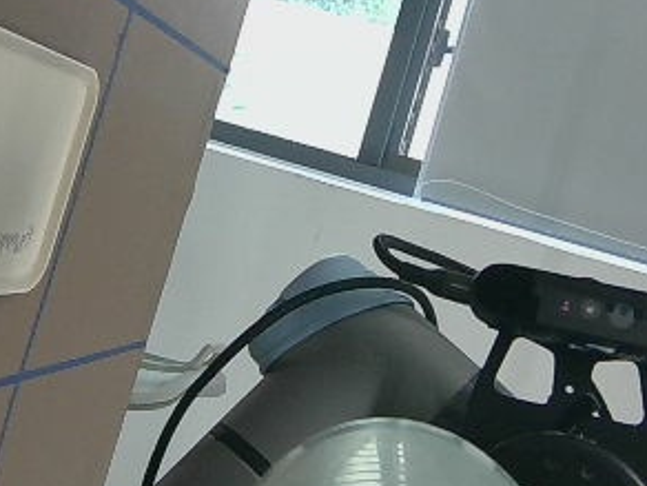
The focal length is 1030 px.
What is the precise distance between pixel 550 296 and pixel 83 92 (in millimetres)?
681

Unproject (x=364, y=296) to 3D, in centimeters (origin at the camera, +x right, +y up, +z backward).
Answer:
(2.1, -2.7, -52.8)

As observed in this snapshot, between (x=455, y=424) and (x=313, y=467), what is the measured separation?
311 mm

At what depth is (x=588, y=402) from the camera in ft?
1.368

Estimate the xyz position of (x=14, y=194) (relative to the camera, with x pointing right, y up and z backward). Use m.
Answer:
(-0.275, 0.043, -0.911)

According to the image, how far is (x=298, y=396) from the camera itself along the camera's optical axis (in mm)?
500

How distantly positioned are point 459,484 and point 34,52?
77.9 centimetres

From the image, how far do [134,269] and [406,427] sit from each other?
112.9 cm

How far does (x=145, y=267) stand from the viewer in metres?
1.319

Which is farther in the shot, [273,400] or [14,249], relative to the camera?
[14,249]

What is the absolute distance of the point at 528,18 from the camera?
2.354 meters

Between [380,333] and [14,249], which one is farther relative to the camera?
[14,249]

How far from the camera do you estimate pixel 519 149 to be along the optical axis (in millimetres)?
2377

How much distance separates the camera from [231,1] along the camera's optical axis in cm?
132.7

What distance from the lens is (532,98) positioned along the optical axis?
2.363 meters

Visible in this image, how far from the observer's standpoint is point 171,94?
48.10 inches

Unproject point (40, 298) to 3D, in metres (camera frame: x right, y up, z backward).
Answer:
(-0.284, -0.055, -1.037)

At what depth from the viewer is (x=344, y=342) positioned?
1.678ft

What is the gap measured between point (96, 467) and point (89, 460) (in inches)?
1.69

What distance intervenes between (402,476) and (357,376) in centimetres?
34.7
